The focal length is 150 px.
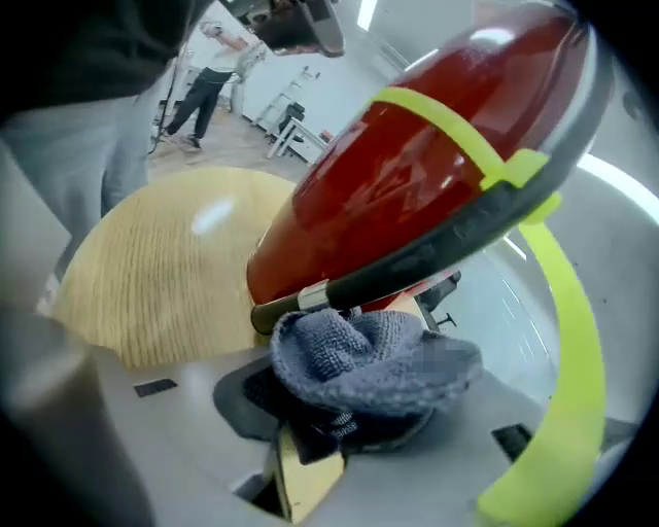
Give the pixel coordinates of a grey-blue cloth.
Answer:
(371, 355)

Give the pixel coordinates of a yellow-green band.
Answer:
(571, 341)

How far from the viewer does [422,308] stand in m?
1.61

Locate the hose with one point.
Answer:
[412, 262]
